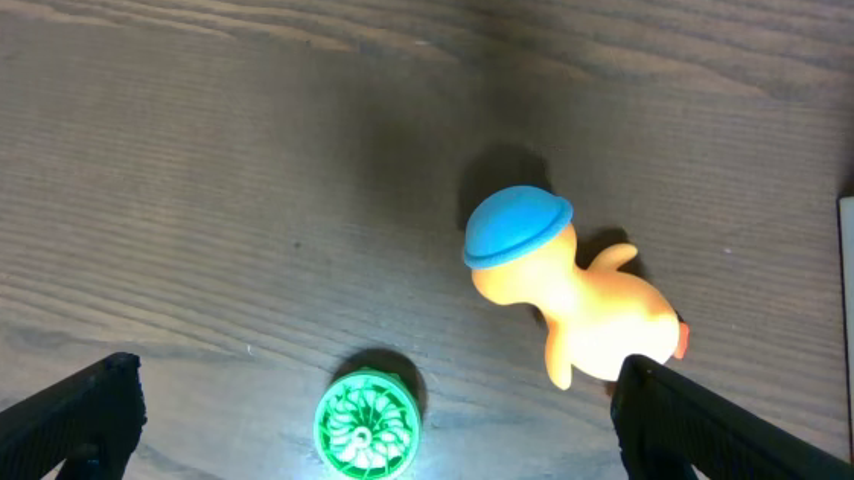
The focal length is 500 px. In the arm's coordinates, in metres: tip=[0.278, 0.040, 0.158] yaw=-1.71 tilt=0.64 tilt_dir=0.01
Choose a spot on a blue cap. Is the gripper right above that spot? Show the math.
Blue cap: at (521, 215)
Going straight down, the gripper lands at: (404, 325)
Error right in the picture ≈ 0.053 m
Error up in the picture ≈ 0.050 m
Picture right, in the arm's axes = (cos(yaw), sin(yaw)) = (cos(-1.71), sin(-1.71)) = (-0.139, -0.990)
Picture up, in the arm's axes = (-sin(yaw), cos(yaw)) = (0.990, -0.139)
Move = error right * picture right + error up * picture up = 0.053 * (-0.139, -0.990) + 0.050 * (0.990, -0.139) = (0.042, -0.059) m
New position = tip + move = (0.278, 0.040) + (0.042, -0.059) = (0.320, -0.019) m
Distance to move = sqrt(0.042^2 + (-0.059)^2) = 0.072 m
Lined up (within 0.02 m)? 0.072 >= 0.02, so no
